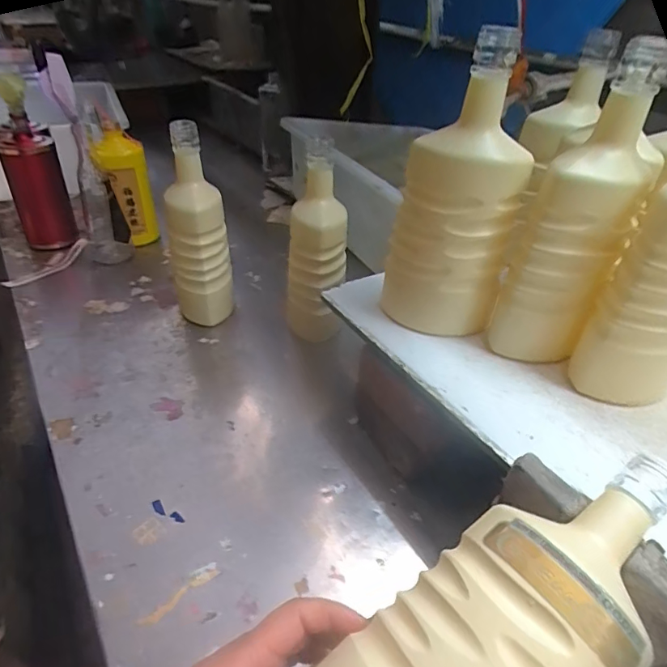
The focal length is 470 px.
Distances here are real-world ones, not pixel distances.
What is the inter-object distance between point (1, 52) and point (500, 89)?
853mm

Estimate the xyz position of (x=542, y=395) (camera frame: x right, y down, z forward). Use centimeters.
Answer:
(17.9, 5.3, 39.9)

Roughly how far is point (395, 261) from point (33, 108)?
49.9cm

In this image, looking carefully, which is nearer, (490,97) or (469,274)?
(490,97)

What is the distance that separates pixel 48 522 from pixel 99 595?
0.736 metres

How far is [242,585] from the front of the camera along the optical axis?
0.379m

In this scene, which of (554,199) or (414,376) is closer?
(554,199)

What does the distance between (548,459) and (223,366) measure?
1.283 ft

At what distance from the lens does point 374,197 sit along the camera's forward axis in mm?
636

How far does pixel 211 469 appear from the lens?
468mm

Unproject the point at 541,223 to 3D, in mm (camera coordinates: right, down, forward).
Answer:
(166, -88, 372)

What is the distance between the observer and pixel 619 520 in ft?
0.873

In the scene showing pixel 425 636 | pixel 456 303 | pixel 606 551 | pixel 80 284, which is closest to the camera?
pixel 425 636

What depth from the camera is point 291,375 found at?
23.66 inches

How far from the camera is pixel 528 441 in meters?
0.361

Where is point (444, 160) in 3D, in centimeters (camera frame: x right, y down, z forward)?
(8.6, -13.4, 36.2)

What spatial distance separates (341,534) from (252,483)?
0.327 feet

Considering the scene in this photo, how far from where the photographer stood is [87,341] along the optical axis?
23.74 inches

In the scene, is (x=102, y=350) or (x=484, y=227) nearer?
(x=484, y=227)

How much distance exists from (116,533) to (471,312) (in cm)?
37.8

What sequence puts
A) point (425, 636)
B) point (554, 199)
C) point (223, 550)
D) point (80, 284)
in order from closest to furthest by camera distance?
point (425, 636) < point (554, 199) < point (223, 550) < point (80, 284)

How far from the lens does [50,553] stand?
0.931m

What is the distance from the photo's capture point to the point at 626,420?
1.251ft
